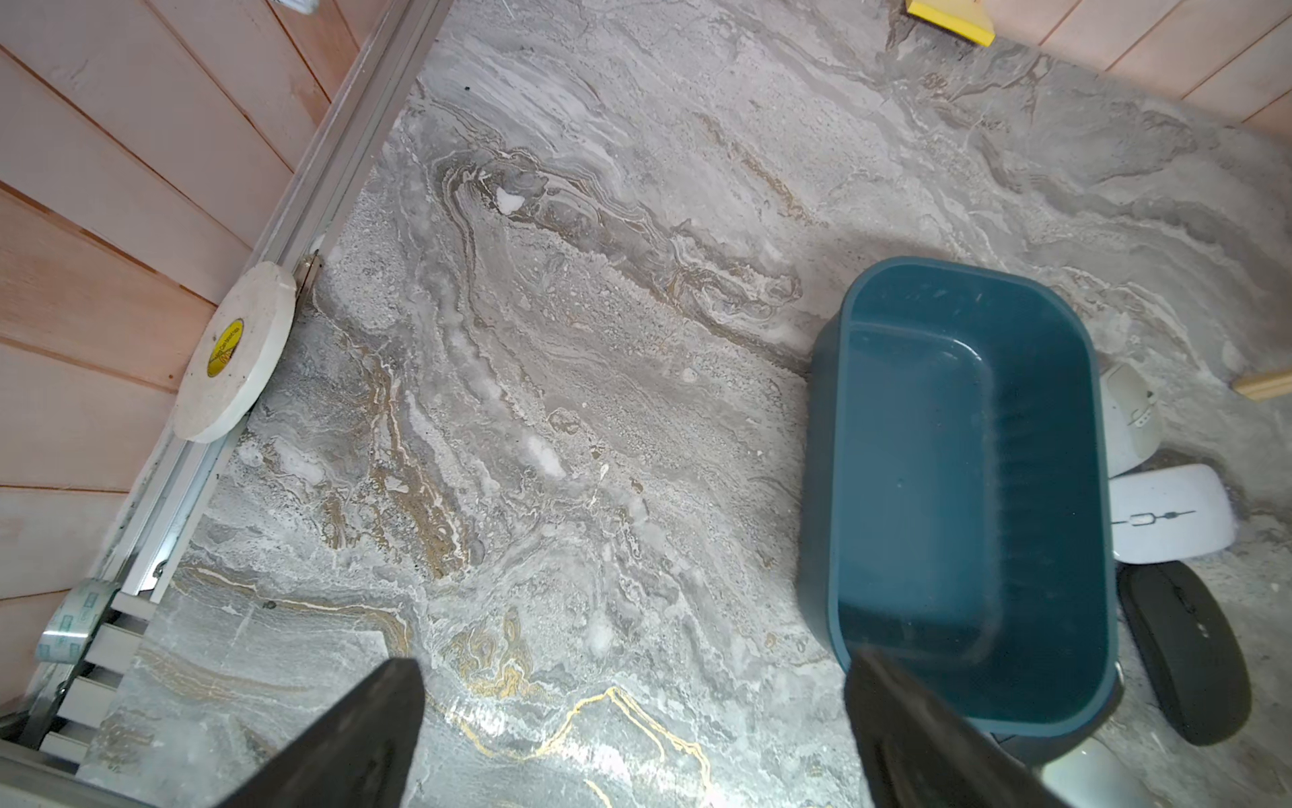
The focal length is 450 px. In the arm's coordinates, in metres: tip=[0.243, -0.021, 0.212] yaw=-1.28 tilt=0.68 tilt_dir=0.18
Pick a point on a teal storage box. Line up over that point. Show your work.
Teal storage box: at (957, 551)
Spot straight below the gripper: (605, 567)
Error right in the picture: about 0.239 m
Error up in the picture: about 0.008 m
Picture right, in the arm's axes = (cos(yaw), sin(yaw)) = (cos(-1.28), sin(-1.28)) = (0.287, -0.958)
Picture up, in the arm's axes = (-sin(yaw), cos(yaw)) = (0.958, 0.287)
Move = error right * picture right + error up * picture up = 0.239 * (0.287, -0.958) + 0.008 * (0.958, 0.287) = (0.076, -0.227) m
New position = tip + move = (0.243, -0.021) + (0.076, -0.227) = (0.319, -0.248) m
Distance to move = sqrt(0.076^2 + (-0.227)^2) = 0.239 m
Lined up before the move (within 0.02 m)? 0.239 >= 0.02, so no
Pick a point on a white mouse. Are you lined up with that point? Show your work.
White mouse: at (1168, 506)
Spot straight below the gripper: (605, 567)
Error right in the picture: about 0.380 m
Error up in the picture: about 0.035 m
Picture right, in the arm's axes = (cos(yaw), sin(yaw)) = (cos(-1.28), sin(-1.28)) = (0.287, -0.958)
Picture up, in the arm's axes = (-sin(yaw), cos(yaw)) = (0.958, 0.287)
Move = error right * picture right + error up * picture up = 0.380 * (0.287, -0.958) + 0.035 * (0.958, 0.287) = (0.143, -0.354) m
New position = tip + move = (0.243, -0.021) + (0.143, -0.354) = (0.386, -0.375) m
Distance to move = sqrt(0.143^2 + (-0.354)^2) = 0.382 m
Lined up (within 0.02 m)? 0.382 >= 0.02, so no
